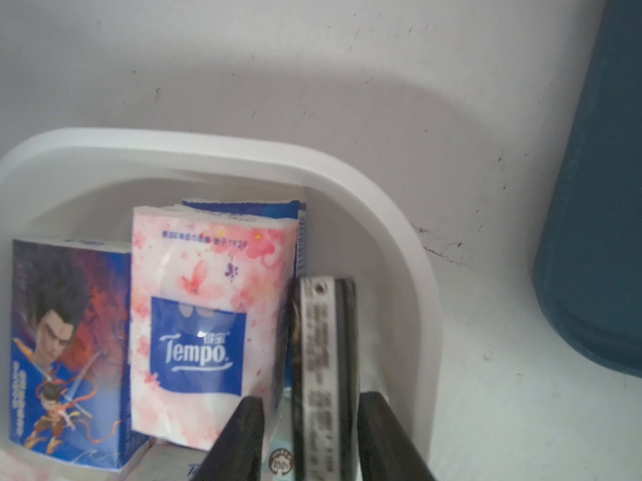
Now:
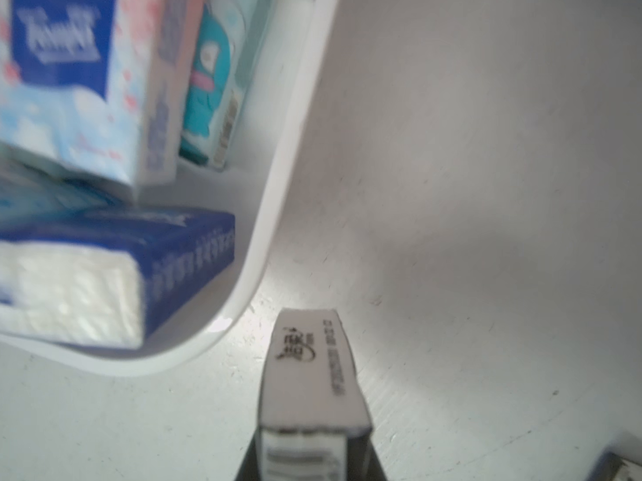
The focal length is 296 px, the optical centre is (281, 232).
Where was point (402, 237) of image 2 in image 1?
out of view
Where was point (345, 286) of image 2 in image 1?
out of view
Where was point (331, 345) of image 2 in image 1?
moved
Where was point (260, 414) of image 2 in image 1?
moved
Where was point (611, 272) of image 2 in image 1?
out of view
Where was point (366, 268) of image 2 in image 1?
out of view
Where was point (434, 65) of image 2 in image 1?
[467, 470]
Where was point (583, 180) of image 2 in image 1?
out of view
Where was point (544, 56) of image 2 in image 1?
[570, 461]
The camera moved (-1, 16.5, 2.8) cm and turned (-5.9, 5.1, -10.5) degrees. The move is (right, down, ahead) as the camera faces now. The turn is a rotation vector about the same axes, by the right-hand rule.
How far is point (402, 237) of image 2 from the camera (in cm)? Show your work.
Same point in image 1: out of view, so can't triangulate
Depth by eye ~ 13.5 cm
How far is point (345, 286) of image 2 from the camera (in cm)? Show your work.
Same point in image 1: out of view, so can't triangulate
Depth by eye ~ 14.1 cm
